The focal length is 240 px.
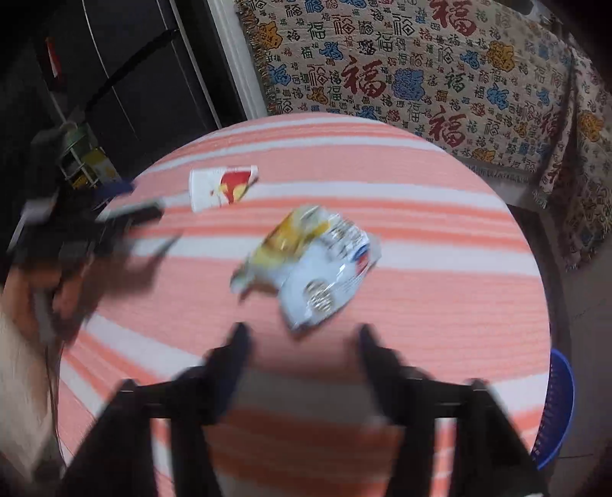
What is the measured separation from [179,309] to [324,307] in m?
0.112

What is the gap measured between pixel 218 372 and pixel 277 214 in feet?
0.479

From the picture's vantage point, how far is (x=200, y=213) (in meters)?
0.220

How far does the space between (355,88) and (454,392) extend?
0.659 metres

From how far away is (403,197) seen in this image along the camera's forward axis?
188 mm

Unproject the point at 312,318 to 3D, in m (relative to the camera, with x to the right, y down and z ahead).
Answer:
(0.005, 0.027, 0.111)

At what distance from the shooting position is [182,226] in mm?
213

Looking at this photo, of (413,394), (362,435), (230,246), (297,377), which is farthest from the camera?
(230,246)

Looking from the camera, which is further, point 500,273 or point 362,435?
point 500,273

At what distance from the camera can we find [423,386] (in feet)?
0.215

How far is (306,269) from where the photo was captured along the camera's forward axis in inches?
4.67

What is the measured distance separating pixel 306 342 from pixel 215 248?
0.110 meters

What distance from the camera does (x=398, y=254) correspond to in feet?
0.507

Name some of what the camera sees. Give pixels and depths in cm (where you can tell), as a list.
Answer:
- crumpled snack wrapper (310, 268): 11.8 cm
- patterned blanket (421, 77)
- carton (222, 187): 21.7 cm
- blue basket (560, 405)

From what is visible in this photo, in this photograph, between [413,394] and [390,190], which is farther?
[390,190]

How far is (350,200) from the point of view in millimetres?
194

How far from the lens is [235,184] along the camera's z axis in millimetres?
220

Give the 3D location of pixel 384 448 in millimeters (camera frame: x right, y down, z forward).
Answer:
(43, 96, 86)
